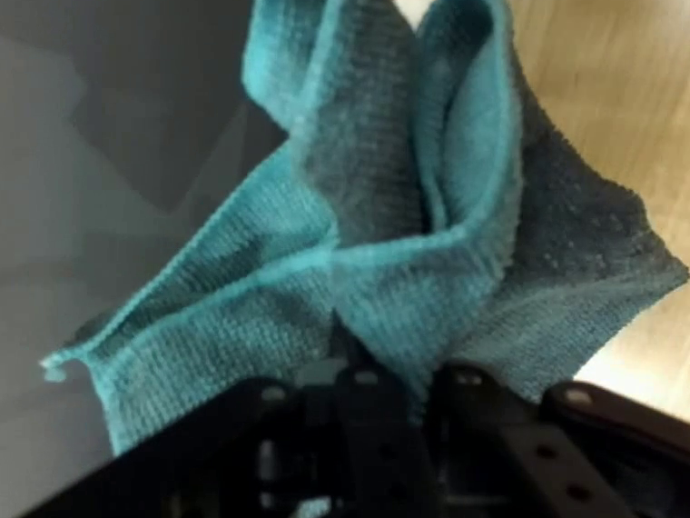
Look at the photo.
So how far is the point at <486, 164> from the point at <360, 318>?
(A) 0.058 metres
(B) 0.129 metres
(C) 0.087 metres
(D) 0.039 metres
(D) 0.039 metres
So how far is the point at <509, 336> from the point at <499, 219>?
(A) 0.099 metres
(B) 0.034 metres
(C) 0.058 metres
(B) 0.034 metres
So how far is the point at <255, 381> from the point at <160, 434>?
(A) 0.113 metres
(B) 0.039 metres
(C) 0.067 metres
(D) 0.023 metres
(D) 0.023 metres
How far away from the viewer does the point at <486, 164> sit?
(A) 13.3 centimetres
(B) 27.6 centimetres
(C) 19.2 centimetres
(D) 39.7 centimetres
(A) 13.3 centimetres
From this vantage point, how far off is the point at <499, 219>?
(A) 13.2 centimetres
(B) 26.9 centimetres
(A) 13.2 centimetres
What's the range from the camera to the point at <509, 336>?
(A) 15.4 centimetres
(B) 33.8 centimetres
(A) 15.4 centimetres
